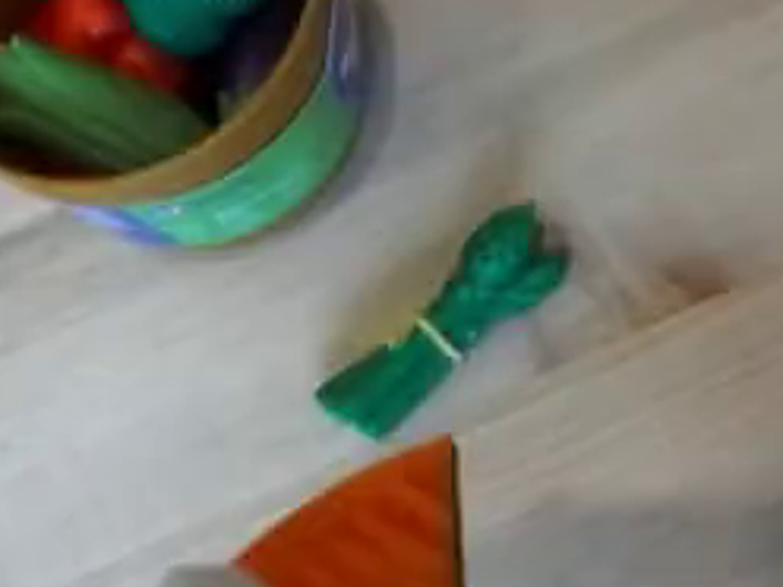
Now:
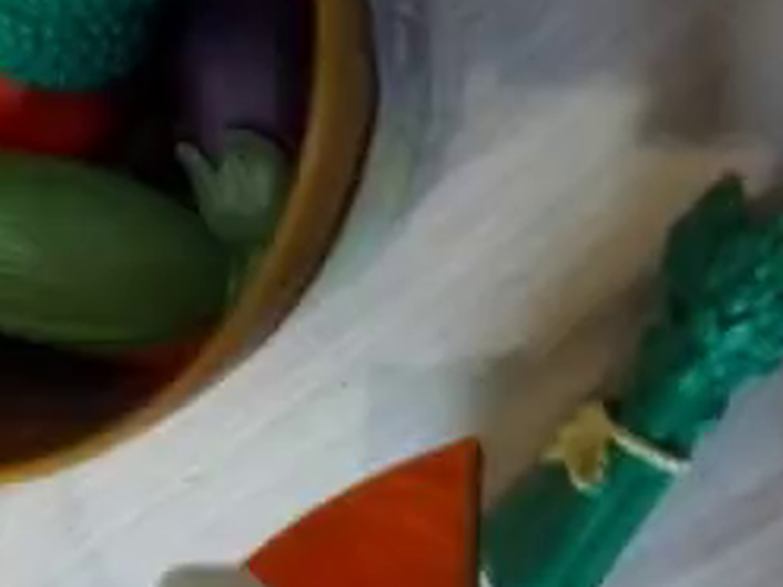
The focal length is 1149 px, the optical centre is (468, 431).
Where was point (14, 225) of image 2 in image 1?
[126, 104]
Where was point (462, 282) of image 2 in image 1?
[355, 248]
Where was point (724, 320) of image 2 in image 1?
[485, 256]
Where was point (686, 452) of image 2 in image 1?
[462, 348]
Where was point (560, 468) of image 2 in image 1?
[385, 345]
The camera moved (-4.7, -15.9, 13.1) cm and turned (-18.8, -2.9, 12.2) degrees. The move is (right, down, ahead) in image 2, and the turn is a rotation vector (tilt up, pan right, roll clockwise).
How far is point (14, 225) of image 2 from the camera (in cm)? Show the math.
Same point in image 1: (126, 104)
Lens distortion: small
Without the rotation = (126, 104) rotated by (18.8, 2.9, -12.2) degrees = (28, -259)
Parallax in y = -259 − 225 = -484 px
Pixels from centre = -259 − 431 = -690 px
Depth = (focal length × move down − pixels from centre × move ahead) / parallax = (1149 × (-15.9) − (-690) × 13.1) / (-484) = (-18269.1 − (-9039)) / (-484) = -9230.1 / (-484) = 19.1 cm
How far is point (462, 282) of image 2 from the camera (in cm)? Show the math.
Same point in image 1: (355, 248)
Lens distortion: small
Without the rotation = (355, 248) rotated by (18.8, 2.9, -12.2) degrees = (321, -144)
Parallax in y = -144 − 282 = -426 px
Pixels from centre = -144 − 431 = -575 px
Depth = (focal length × move down − pixels from centre × move ahead) / parallax = (1149 × (-15.9) − (-575) × 13.1) / (-426) = (-18269.1 − (-7532.5)) / (-426) = -10736.6 / (-426) = 25.2 cm
